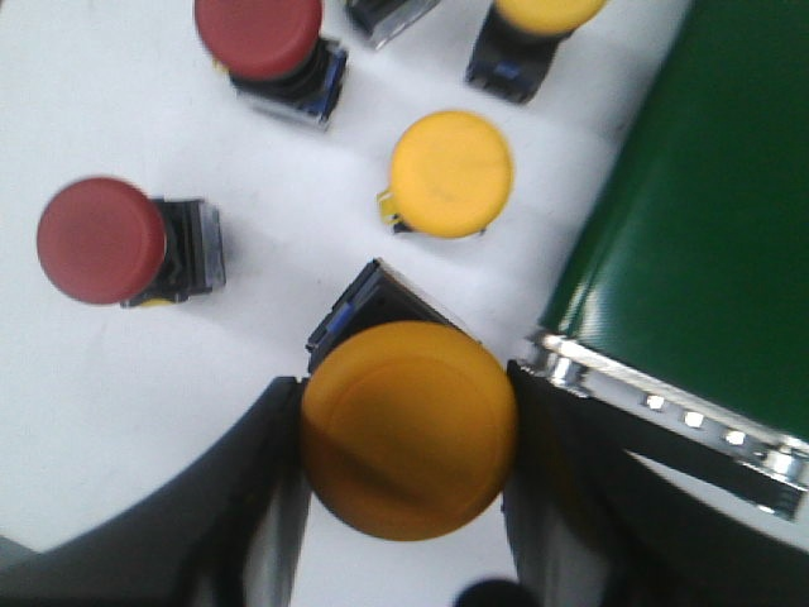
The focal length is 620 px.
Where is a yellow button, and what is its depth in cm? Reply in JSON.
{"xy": [408, 429], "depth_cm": 10.3}
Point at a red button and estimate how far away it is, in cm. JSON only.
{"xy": [103, 233], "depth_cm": 18.5}
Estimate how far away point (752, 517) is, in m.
0.257
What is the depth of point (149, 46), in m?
0.257
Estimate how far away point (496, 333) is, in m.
0.258
